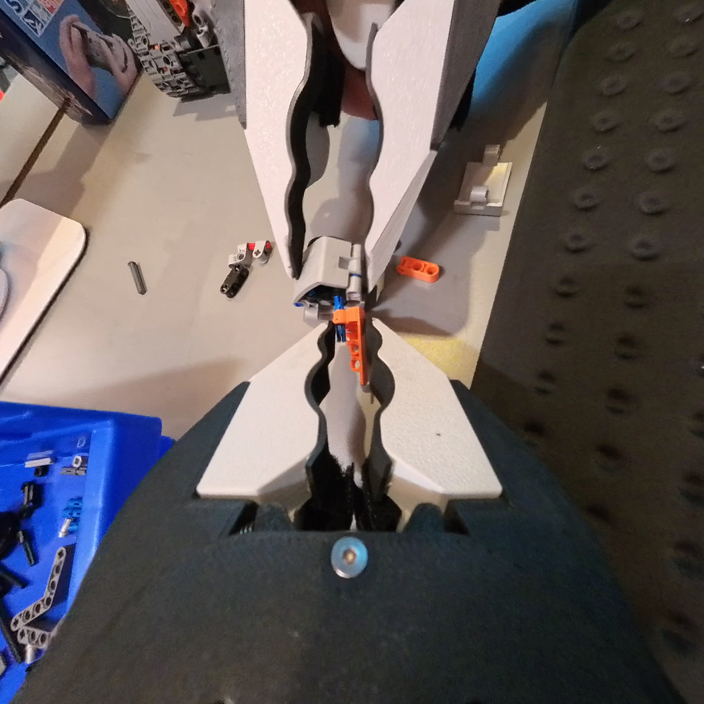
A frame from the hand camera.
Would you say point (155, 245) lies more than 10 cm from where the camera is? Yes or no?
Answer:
Yes.
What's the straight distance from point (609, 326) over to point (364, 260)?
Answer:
10.7 cm.
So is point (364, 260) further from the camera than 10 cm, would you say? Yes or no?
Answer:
Yes.
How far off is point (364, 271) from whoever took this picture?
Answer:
14.7 cm.
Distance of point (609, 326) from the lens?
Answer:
11.8 cm.
